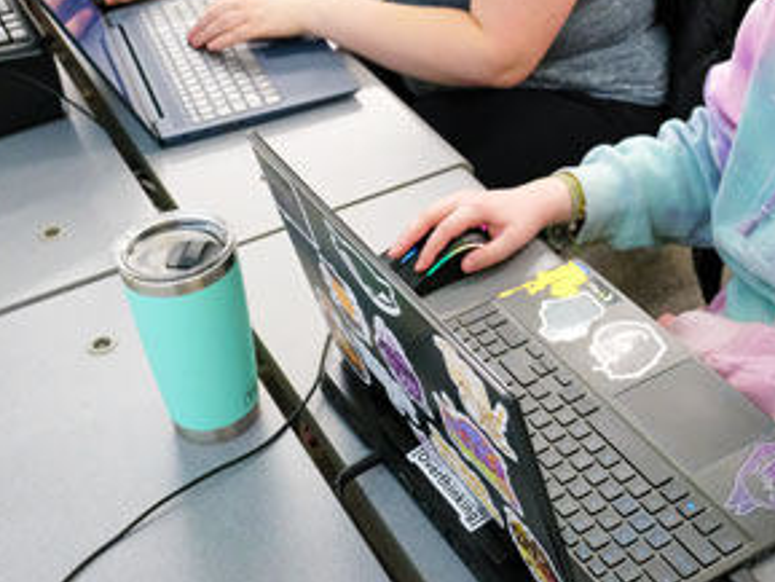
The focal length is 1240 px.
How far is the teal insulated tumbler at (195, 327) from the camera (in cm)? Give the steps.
Edge pixels: (166, 214), (222, 440)
True span: about 17.0 cm
Span in the image = sqrt((222 - 166)^2 + (440 - 214)^2) = 233 px
Distance from the camera = focal length * true span / span in the image = 1240 * 17.0 / 233 = 90.5 cm
